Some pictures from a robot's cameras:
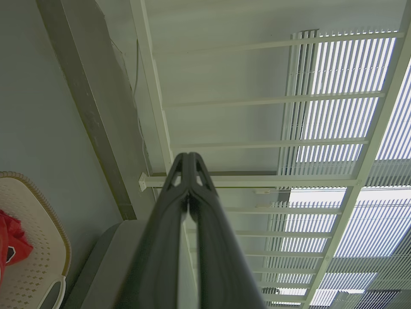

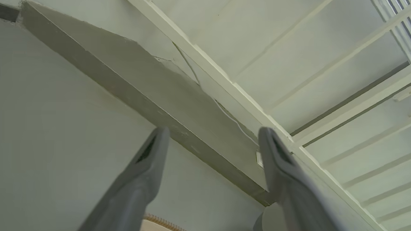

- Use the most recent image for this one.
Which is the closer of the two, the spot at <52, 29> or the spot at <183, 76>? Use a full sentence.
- Of the spot at <52, 29> and the spot at <183, 76>, the shallower in depth is the spot at <52, 29>.
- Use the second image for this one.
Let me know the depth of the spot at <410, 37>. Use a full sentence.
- The estimated depth of the spot at <410, 37> from the camera is 0.754m.
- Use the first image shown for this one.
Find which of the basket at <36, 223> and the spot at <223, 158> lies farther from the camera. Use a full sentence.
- As for the basket at <36, 223> and the spot at <223, 158>, the farther away is the spot at <223, 158>.
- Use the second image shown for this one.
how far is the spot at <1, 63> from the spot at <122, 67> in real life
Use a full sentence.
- The Euclidean distance from the spot at <122, 67> to the spot at <1, 63> measures 0.303m.
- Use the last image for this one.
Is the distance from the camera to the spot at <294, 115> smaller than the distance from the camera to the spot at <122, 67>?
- No
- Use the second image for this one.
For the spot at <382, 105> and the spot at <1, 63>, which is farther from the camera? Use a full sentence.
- Seen from the camera, of the spot at <382, 105> and the spot at <1, 63> the further one is the spot at <382, 105>.
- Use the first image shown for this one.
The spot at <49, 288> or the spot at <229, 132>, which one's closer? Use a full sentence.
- Checking the spot at <229, 132> against the spot at <49, 288>, the one with less depth is the spot at <49, 288>.
